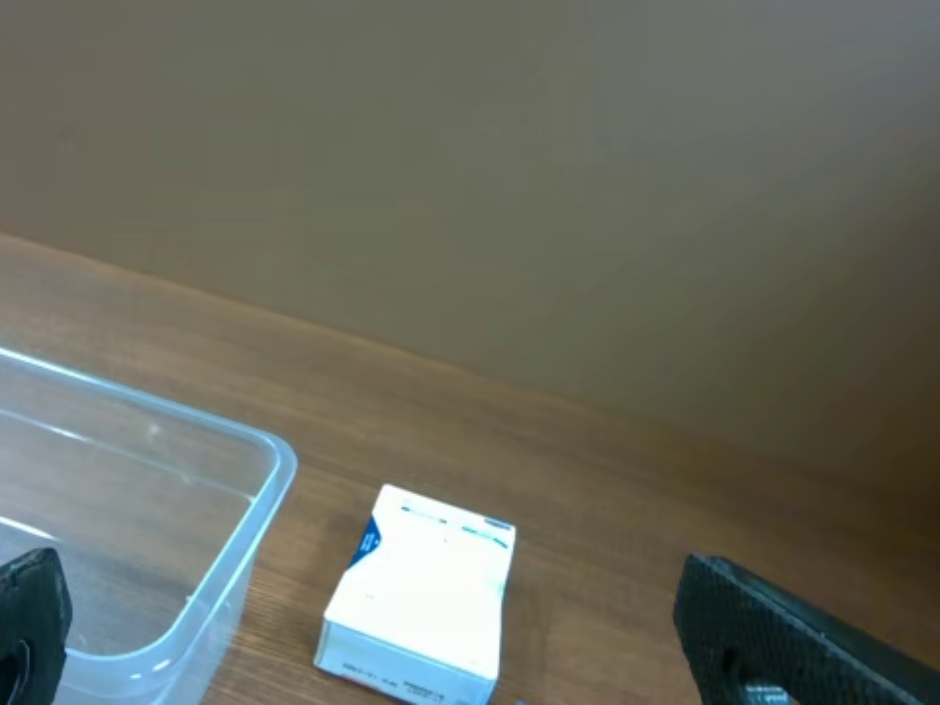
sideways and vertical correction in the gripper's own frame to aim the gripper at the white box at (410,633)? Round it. 0.01m to the right / 0.16m down
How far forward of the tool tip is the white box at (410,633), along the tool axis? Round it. 0.13m
